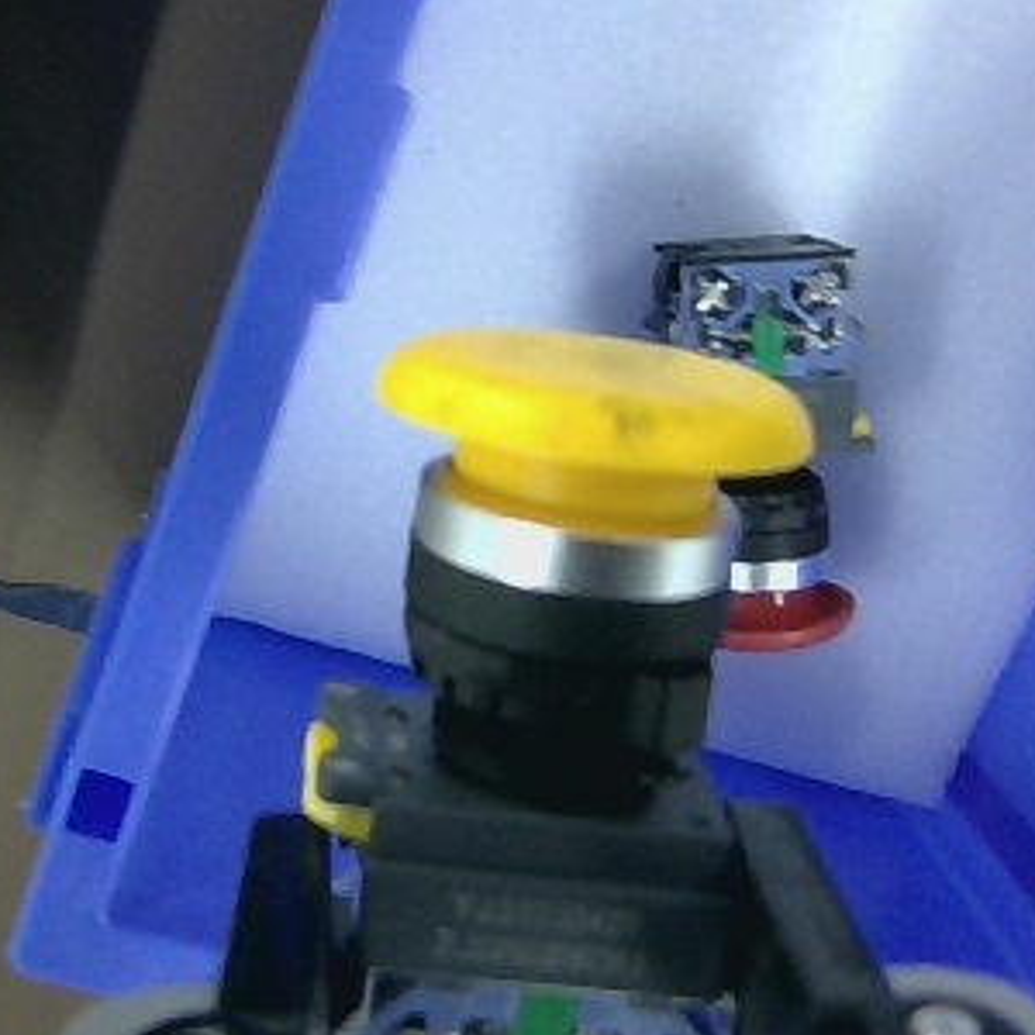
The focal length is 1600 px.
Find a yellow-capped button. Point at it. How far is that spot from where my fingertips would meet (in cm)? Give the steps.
Where the fingertips would meet: at (521, 902), depth ≈ 16.0 cm
Yellow-capped button: at (598, 436), depth ≈ 14.7 cm
Ahead = object depth - fingertip depth = 14.7 - 16.0 = -1.3 cm
Right of the fingertips ≈ 0.6 cm
Down from the fingertips ≈ -4.7 cm
Distance = √(ahead² + right² + down²) = √((-1.3)² + 0.6² + (-4.7)²) = 4.9 cm
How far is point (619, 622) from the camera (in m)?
0.147
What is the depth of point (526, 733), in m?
0.149
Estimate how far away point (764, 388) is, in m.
0.164
